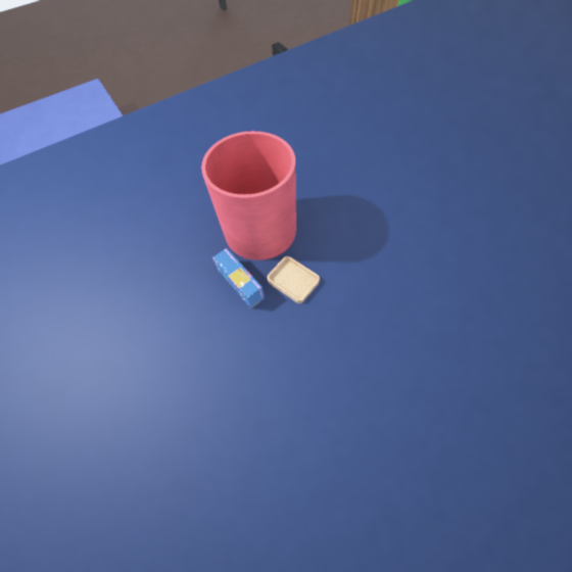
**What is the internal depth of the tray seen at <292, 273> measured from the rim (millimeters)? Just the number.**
8

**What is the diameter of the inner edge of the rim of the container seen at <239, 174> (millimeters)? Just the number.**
116

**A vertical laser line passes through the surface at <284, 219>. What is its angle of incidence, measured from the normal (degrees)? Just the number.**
90

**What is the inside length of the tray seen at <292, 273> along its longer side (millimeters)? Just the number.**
65

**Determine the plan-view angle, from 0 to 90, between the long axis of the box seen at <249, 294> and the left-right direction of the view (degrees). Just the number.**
50

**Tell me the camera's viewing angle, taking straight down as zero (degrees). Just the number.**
28

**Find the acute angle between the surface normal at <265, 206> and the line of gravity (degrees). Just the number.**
90

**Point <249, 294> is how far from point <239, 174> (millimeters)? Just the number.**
201

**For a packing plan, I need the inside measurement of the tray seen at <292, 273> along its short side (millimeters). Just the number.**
49

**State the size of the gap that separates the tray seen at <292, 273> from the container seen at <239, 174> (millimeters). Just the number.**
15

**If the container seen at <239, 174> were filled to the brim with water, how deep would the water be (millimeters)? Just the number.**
144

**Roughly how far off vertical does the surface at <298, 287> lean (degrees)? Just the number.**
90

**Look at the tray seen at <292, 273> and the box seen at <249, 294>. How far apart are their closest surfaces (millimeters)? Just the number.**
22

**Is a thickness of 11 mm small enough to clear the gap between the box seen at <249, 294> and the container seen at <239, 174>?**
Yep.

